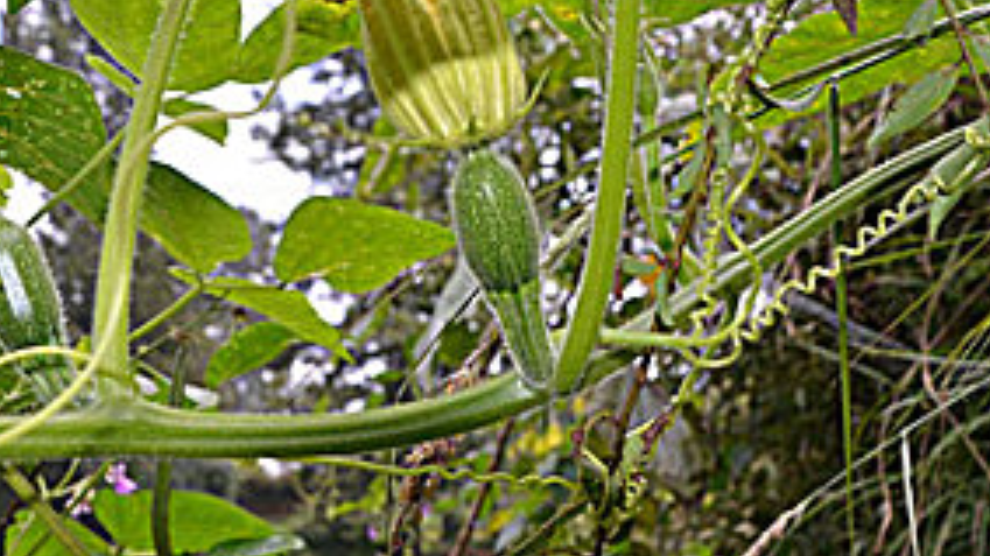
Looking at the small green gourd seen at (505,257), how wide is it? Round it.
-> 1 inch
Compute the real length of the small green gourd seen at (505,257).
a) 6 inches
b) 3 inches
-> b
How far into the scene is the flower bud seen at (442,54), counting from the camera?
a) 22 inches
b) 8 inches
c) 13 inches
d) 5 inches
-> a
